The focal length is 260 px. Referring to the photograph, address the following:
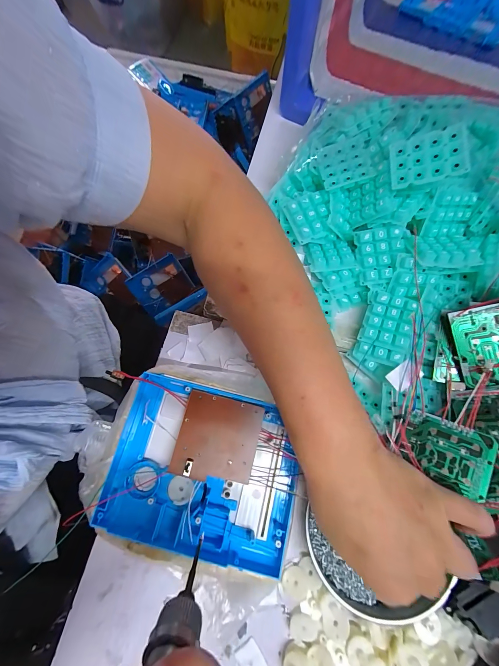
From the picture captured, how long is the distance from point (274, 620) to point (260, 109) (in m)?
1.087

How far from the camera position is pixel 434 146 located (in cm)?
24.4

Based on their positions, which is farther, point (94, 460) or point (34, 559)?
point (34, 559)

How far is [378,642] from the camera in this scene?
0.741 feet

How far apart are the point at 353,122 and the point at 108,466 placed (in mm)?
436

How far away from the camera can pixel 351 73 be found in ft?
1.226

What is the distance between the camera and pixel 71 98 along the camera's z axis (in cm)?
12.6

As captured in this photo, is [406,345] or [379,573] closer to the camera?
[379,573]

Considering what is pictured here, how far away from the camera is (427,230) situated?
27.3cm

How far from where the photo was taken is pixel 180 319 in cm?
31.0

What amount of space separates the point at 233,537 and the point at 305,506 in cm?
7.7

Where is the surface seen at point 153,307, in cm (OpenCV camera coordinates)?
(-23.9, -6.4, 65.2)

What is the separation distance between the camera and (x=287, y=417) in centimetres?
17.1

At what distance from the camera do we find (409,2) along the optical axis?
415 millimetres

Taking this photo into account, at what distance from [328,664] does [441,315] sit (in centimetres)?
32.9

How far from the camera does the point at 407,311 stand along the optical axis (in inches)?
10.56

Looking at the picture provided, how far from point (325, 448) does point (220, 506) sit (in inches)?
5.19

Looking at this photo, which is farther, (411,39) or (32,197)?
(411,39)

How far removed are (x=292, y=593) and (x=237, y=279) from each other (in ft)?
0.926

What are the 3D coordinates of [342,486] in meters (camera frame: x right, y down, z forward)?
(0.057, 0.094, 0.160)

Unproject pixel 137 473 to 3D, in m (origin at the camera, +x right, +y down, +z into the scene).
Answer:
(-0.103, 0.129, 0.240)

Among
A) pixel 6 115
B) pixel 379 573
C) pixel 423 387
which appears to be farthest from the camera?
pixel 423 387

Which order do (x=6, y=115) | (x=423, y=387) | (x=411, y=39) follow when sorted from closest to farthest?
(x=6, y=115) → (x=423, y=387) → (x=411, y=39)
